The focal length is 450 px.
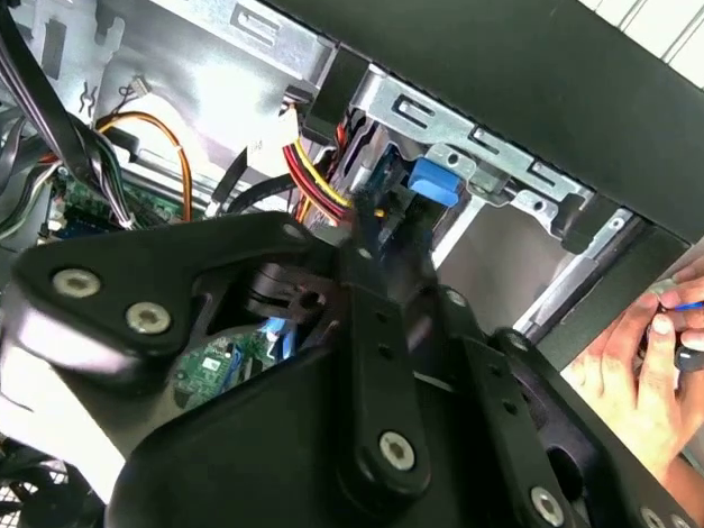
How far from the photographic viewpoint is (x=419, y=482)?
0.201 ft

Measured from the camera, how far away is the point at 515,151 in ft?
0.43

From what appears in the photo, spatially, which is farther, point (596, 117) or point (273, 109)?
point (273, 109)

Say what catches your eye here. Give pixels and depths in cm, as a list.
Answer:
- blue carrier (430, 182): 14.2 cm

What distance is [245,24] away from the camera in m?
0.11

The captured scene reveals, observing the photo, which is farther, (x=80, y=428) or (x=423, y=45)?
(x=423, y=45)

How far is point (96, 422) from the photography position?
2.43 inches

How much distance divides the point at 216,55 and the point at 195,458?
0.26 metres

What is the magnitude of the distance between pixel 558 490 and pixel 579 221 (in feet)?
0.33

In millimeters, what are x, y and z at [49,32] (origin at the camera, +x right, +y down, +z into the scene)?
(-140, -107, 203)

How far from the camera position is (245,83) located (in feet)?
0.90

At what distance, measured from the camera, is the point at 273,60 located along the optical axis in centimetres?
11.5

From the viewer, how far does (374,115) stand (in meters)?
0.12

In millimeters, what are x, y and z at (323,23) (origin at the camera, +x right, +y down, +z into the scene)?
(-7, -59, 109)

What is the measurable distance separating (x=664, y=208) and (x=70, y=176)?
318 millimetres

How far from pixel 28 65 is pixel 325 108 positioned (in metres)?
0.11

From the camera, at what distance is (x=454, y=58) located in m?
0.11

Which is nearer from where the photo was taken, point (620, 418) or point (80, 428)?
point (80, 428)
